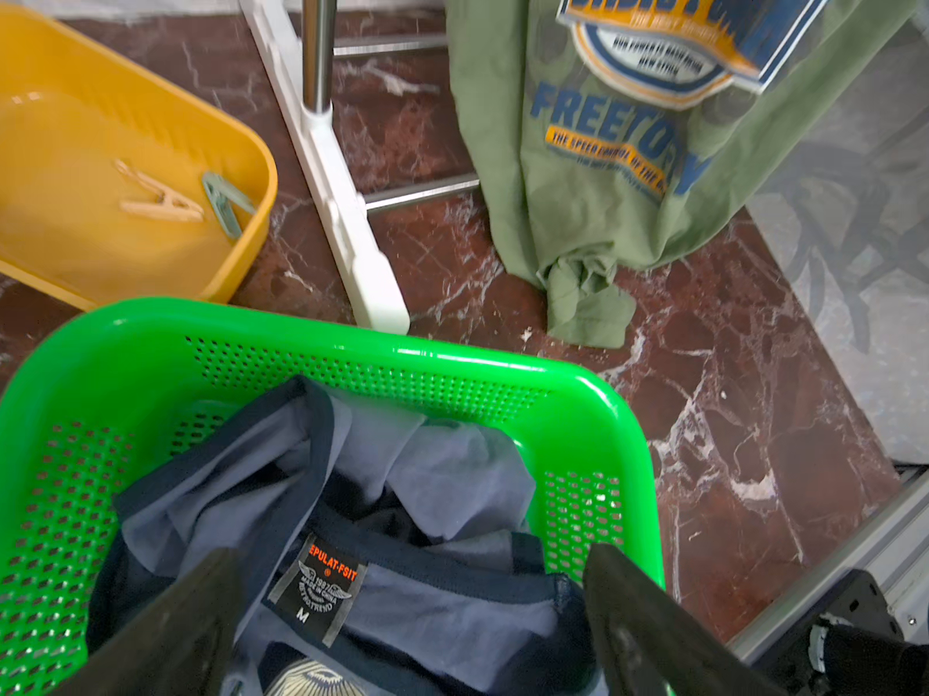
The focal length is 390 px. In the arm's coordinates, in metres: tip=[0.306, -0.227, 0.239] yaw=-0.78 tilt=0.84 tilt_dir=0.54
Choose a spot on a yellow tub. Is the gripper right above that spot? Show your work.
Yellow tub: at (3, 112)
Where the gripper would land: (348, 525)
Gap right in the image ~ -0.276 m
Gap up in the image ~ 0.282 m
Image right, in the arm's axes = (cos(yaw), sin(yaw)) = (cos(-0.78), sin(-0.78)) = (0.711, -0.703)
Image up, in the arm's axes = (-sin(yaw), cos(yaw)) = (0.703, 0.711)
Move = gap right * image right + gap up * image up = -0.276 * (0.711, -0.703) + 0.282 * (0.703, 0.711) = (0.002, 0.395) m
New position = tip + move = (0.306, -0.227) + (0.002, 0.395) = (0.308, 0.168) m
Distance to move = sqrt(0.002**2 + 0.395**2) = 0.395 m
Lined up (within 0.02 m)? 0.395 >= 0.02, so no
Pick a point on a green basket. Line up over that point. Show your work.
Green basket: at (130, 385)
Where the gripper would land: (348, 525)
Gap right in the image ~ -0.135 m
Gap up in the image ~ 0.076 m
Image right, in the arm's axes = (cos(yaw), sin(yaw)) = (cos(-0.78), sin(-0.78)) = (0.711, -0.703)
Image up, in the arm's axes = (-sin(yaw), cos(yaw)) = (0.703, 0.711)
Move = gap right * image right + gap up * image up = -0.135 * (0.711, -0.703) + 0.076 * (0.703, 0.711) = (-0.043, 0.149) m
New position = tip + move = (0.306, -0.227) + (-0.043, 0.149) = (0.263, -0.078) m
Distance to move = sqrt((-0.043)**2 + 0.149**2) = 0.155 m
Already lined up (within 0.02 m)? 0.155 >= 0.02, so no
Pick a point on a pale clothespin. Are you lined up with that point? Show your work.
Pale clothespin: at (173, 206)
Where the gripper would land: (348, 525)
Gap right in the image ~ -0.144 m
Gap up in the image ~ 0.220 m
Image right, in the arm's axes = (cos(yaw), sin(yaw)) = (cos(-0.78), sin(-0.78)) = (0.711, -0.703)
Image up, in the arm's axes = (-sin(yaw), cos(yaw)) = (0.703, 0.711)
Move = gap right * image right + gap up * image up = -0.144 * (0.711, -0.703) + 0.220 * (0.703, 0.711) = (0.052, 0.258) m
New position = tip + move = (0.306, -0.227) + (0.052, 0.258) = (0.358, 0.031) m
Distance to move = sqrt(0.052**2 + 0.258**2) = 0.263 m
Lined up (within 0.02 m)? 0.263 >= 0.02, so no
